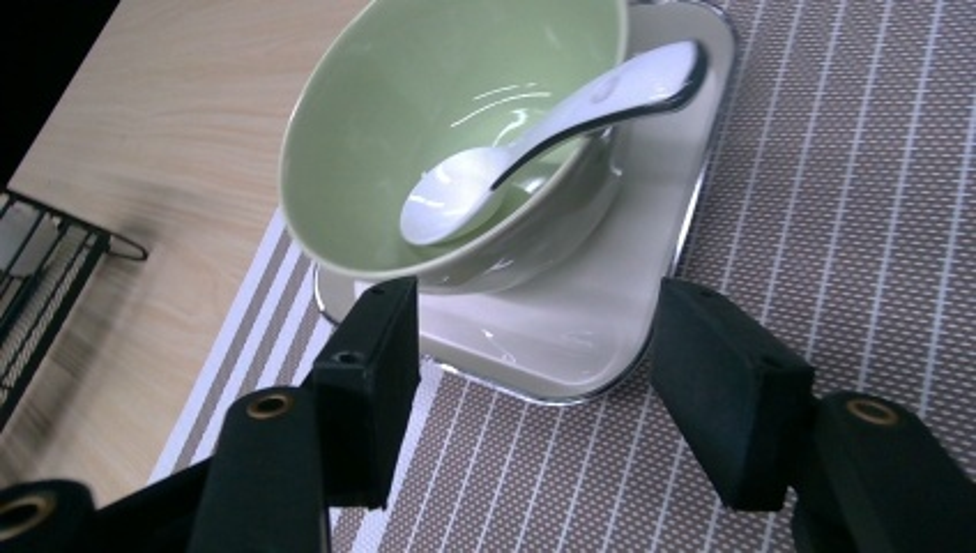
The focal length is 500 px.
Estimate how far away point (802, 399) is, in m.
0.066
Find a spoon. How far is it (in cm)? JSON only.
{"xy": [479, 173], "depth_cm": 17.9}
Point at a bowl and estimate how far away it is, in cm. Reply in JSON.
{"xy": [443, 74], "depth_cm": 19.8}
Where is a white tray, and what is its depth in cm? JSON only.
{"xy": [546, 339], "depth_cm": 17.5}
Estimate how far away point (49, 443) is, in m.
0.315
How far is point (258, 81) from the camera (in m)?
0.358
